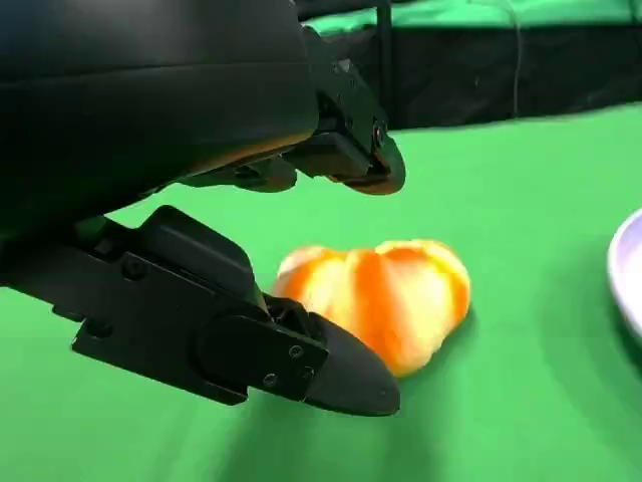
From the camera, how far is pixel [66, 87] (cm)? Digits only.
5

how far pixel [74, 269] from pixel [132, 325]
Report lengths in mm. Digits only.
15

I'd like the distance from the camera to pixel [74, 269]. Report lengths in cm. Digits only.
7

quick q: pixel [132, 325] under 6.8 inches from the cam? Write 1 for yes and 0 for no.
1

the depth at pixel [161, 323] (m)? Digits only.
0.08

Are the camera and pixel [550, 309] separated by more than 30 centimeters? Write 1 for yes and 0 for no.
0

